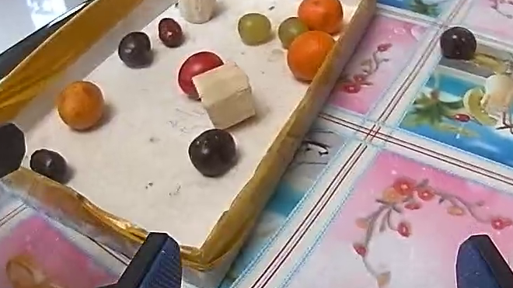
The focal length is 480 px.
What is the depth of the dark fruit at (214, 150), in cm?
26.4
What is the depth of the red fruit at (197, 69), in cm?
32.0
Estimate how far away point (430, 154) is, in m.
0.27
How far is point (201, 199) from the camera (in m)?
0.25
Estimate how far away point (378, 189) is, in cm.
25.4
